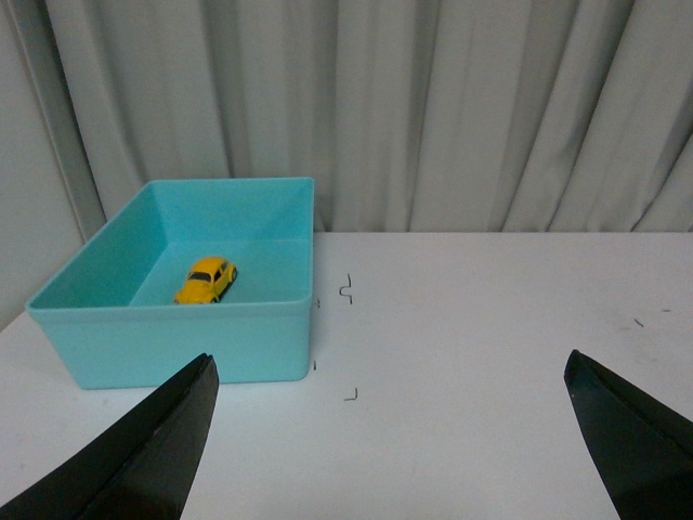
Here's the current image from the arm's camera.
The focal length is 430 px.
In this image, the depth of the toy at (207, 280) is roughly 20 inches.
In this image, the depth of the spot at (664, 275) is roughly 24 inches.
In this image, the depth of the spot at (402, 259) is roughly 26 inches.
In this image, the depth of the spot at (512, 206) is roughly 25 inches.
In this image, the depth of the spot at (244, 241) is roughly 25 inches.
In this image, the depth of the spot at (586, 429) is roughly 4 inches.
